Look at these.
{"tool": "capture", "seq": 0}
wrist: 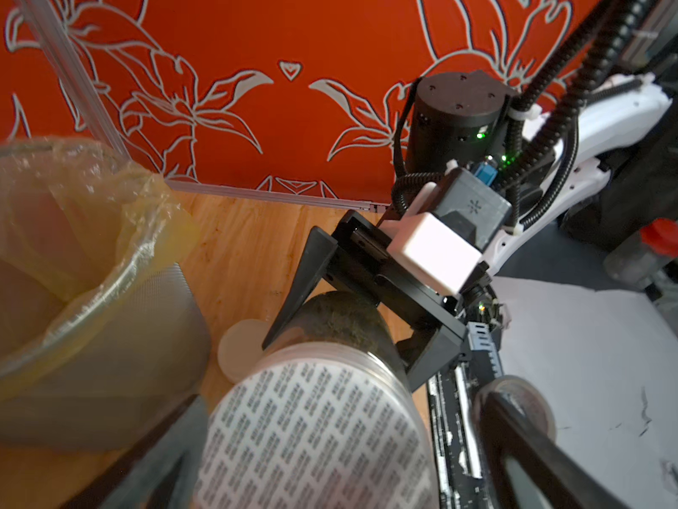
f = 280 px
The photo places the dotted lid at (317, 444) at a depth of 9 centimetres.
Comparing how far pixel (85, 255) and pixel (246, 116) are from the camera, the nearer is pixel (85, 255).
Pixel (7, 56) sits 47 centimetres from the camera.
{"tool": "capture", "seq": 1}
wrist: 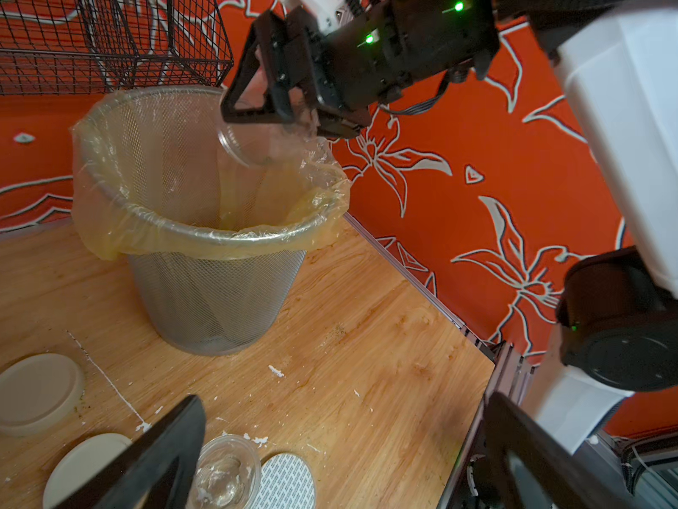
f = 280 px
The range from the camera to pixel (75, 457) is 32 centimetres.
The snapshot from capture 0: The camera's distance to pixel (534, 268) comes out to 62 centimetres.
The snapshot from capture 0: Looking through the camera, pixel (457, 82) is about 21 centimetres away.
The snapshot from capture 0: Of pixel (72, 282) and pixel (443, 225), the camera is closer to pixel (443, 225).
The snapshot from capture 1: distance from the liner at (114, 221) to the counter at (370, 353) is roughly 44 centimetres
